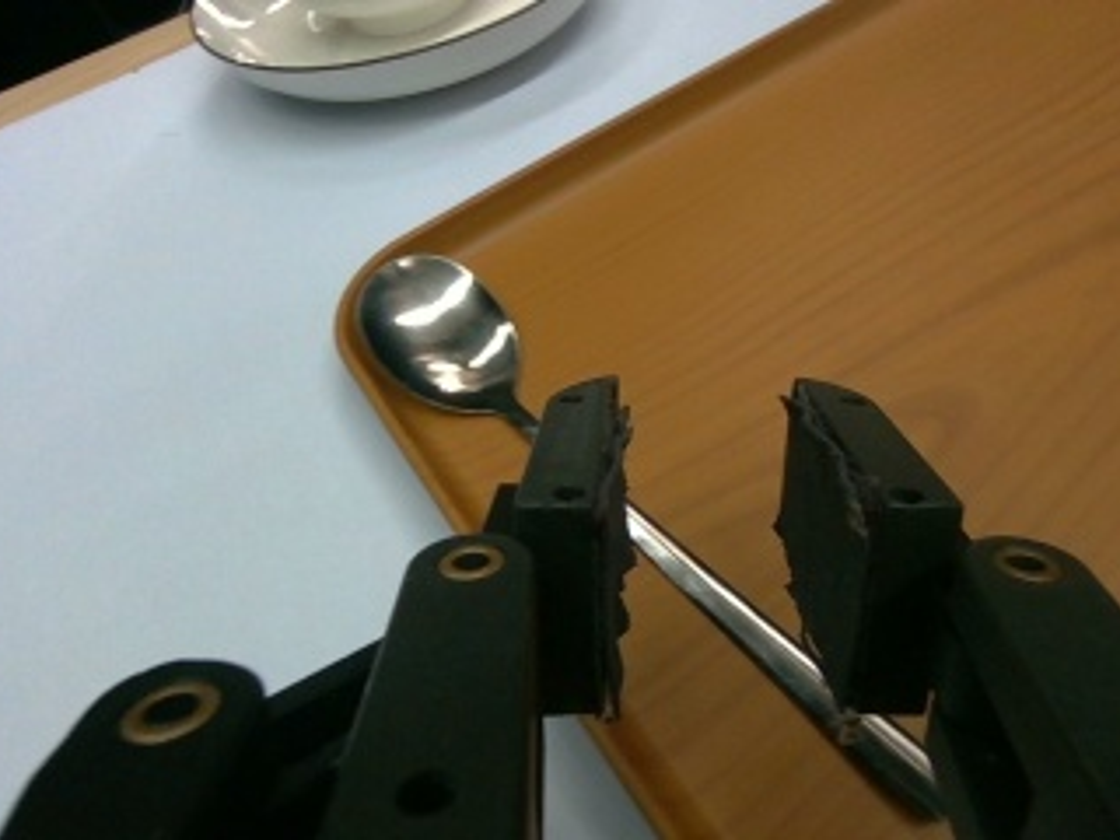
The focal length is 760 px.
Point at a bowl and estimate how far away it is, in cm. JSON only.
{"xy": [337, 71], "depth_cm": 26.9}
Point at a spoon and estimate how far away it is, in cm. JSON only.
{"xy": [435, 323], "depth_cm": 20.5}
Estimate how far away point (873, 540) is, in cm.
7.7
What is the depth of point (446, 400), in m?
0.202
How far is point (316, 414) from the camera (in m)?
0.216
